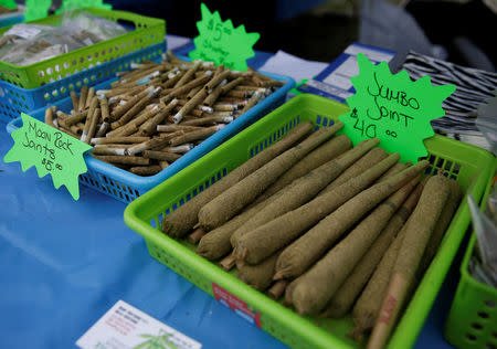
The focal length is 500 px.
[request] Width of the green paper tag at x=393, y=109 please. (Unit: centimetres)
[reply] 10.8 centimetres
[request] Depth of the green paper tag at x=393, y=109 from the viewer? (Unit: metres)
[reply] 0.548 metres
